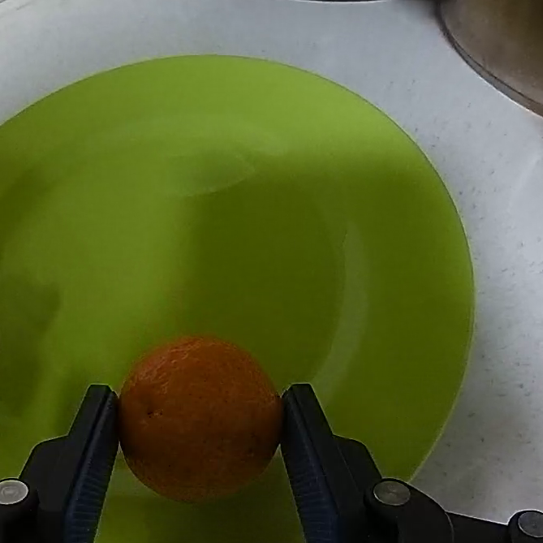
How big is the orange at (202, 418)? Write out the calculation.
True size ≈ 3.6 cm
Edge pixels: (119, 418), (282, 418)
Size in the image = 282 - 119 = 163 px
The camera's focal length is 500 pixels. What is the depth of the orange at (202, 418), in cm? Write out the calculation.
Depth = focal length × true size / size in the image = 500 × 3.6 / 163 = 11.0 cm
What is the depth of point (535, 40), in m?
0.17
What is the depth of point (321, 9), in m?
0.27
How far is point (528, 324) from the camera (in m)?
0.15
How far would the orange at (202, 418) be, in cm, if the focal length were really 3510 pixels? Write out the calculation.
Depth = focal length × true size / size in the image = 3510 × 3.6 / 163 = 77.5 cm
